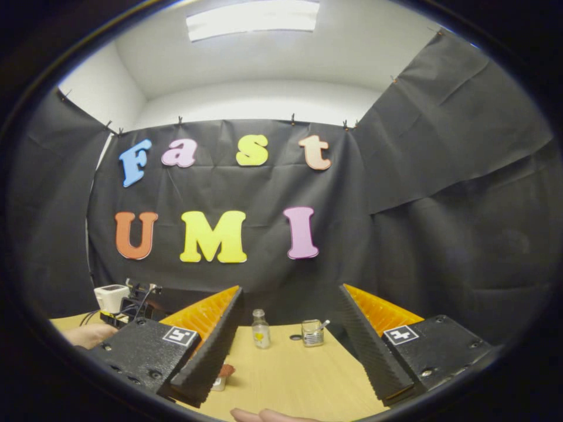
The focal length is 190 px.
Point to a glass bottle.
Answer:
(261, 329)

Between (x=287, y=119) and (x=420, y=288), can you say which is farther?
(x=287, y=119)

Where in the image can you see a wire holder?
(312, 333)

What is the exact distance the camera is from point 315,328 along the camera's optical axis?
0.56 m

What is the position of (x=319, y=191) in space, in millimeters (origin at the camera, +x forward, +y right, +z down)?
(1017, 212, -120)

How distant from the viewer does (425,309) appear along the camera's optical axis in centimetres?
50.2

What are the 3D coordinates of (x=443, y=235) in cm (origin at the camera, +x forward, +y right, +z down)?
(51.0, 61.6, 10.4)

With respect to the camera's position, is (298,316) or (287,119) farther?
(287,119)

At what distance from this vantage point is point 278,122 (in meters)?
1.14

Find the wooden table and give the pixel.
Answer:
[298,375]

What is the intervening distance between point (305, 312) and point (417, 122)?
1225 millimetres

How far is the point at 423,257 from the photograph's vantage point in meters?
0.59

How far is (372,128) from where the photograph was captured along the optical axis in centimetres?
97.3

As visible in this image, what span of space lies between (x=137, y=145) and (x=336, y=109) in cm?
188.4

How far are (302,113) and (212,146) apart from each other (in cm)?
71.4

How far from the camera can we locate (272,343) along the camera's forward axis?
555 mm

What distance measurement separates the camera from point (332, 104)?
1.71m

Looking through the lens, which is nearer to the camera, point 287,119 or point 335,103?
point 287,119

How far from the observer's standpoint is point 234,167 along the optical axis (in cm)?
100.4

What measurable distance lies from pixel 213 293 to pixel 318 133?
1260 mm
